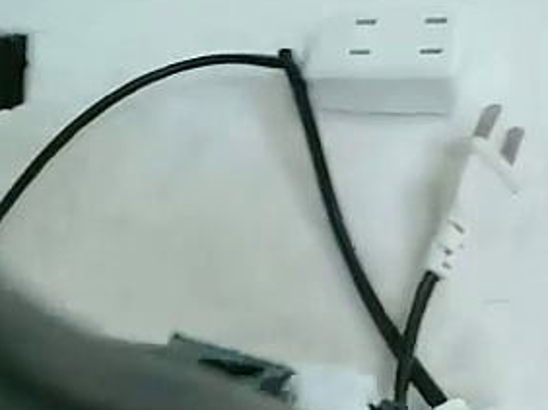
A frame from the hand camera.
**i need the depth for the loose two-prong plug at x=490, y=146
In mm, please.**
Around 241 millimeters

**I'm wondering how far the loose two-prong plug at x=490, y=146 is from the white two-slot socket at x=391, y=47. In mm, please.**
Around 51 millimeters

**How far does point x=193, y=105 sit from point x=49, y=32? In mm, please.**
Around 66 millimeters

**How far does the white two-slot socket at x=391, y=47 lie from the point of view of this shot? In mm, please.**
Around 273 millimeters

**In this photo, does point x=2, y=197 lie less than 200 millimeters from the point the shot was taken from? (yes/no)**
No

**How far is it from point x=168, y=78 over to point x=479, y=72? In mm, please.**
Around 104 millimeters

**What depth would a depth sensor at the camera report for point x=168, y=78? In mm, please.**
Around 305 millimeters

